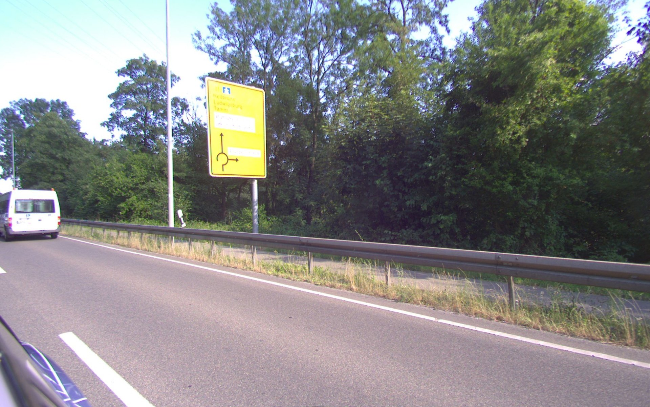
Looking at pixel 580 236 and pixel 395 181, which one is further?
pixel 395 181

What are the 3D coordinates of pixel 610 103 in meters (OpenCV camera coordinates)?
(5.49, -1.81, 6.38)

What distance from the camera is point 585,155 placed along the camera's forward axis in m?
7.99

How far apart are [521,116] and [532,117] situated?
0.26m

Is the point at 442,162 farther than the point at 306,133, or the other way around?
the point at 306,133

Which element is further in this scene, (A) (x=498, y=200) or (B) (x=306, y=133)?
(B) (x=306, y=133)

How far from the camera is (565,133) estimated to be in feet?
23.8

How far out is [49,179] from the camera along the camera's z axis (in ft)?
147

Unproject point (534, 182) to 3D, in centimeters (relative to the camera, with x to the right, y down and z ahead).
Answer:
(508, -45, 801)

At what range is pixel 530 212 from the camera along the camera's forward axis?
793 centimetres

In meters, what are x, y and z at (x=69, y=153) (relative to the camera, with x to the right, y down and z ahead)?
(-32.03, -6.04, 43.14)

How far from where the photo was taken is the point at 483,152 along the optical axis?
840 cm

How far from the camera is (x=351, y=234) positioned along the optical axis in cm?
1106

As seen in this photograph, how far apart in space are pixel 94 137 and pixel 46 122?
7.47m

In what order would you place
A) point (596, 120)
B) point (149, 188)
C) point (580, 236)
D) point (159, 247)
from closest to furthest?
1. point (596, 120)
2. point (580, 236)
3. point (159, 247)
4. point (149, 188)

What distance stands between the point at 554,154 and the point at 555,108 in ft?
3.22

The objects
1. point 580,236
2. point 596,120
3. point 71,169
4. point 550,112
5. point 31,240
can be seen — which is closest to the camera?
point 596,120

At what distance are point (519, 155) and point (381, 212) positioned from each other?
179 inches

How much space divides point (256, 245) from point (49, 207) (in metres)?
10.8

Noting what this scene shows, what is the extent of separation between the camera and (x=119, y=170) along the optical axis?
95.8ft

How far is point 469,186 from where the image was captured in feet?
30.3

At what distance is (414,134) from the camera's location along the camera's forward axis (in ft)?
31.9

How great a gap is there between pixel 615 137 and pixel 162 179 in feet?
86.1
